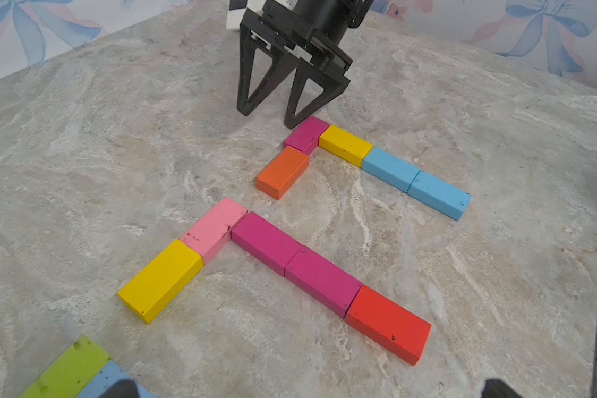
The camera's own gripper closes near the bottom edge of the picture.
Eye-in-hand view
Query: Estimate the left/right move needed to align the gripper with the magenta corner block near (305, 133).
Result: left 0.007 m
Query: Tool tip moves 0.2 m along its heading. Still short of the magenta corner block near (305, 133) afterwards?
A: No B: Yes
Result: B
